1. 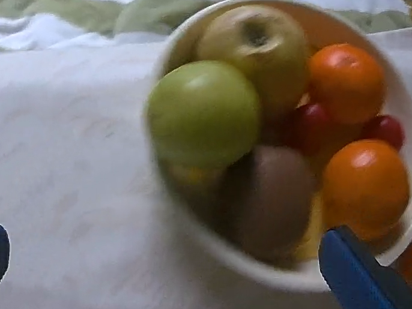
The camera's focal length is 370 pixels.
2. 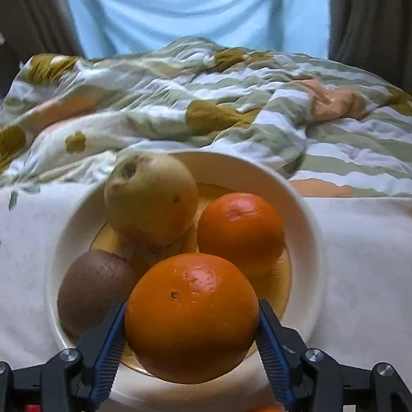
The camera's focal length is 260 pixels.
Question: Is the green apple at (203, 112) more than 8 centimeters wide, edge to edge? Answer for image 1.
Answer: Nope.

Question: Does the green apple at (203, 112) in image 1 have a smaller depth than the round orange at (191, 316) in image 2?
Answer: Nope.

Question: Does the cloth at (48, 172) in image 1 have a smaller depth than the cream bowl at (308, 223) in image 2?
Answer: Nope.

